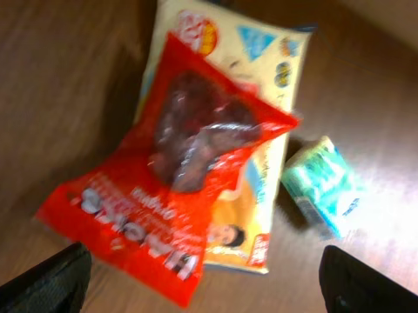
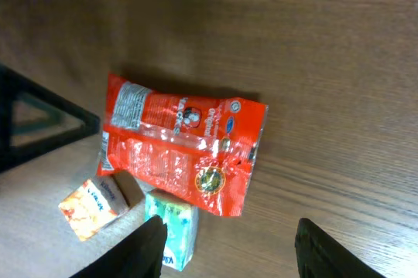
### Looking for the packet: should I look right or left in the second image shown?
left

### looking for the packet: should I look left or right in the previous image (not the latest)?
right

